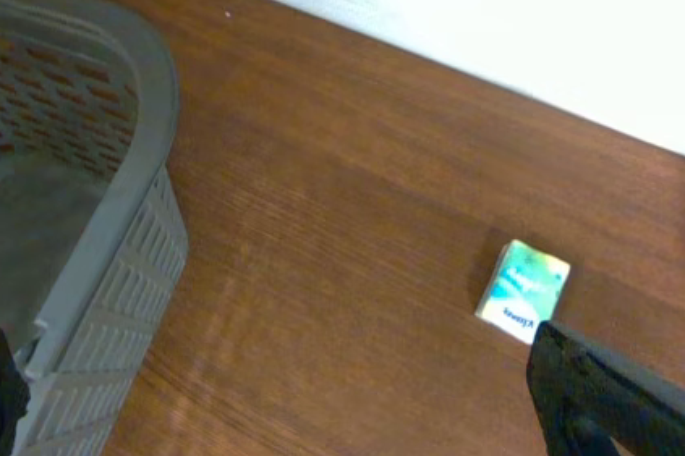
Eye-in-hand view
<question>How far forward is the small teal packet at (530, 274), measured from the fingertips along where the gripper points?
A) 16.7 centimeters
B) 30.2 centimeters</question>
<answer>B</answer>
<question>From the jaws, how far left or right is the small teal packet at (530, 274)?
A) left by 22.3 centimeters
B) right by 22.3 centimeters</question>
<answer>B</answer>
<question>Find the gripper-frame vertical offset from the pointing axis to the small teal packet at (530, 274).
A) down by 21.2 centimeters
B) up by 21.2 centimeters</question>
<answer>A</answer>
